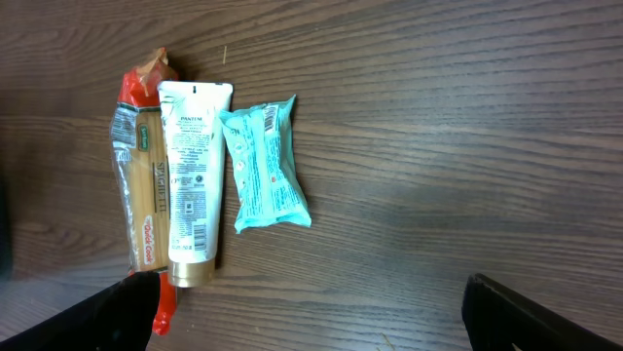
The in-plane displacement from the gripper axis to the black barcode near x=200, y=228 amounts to 11.3 centimetres to the left and 11.4 centimetres down.
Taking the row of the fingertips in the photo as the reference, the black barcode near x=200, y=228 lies above it.
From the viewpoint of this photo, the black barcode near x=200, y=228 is 32.4 centimetres away.
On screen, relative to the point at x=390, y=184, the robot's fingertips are lower.
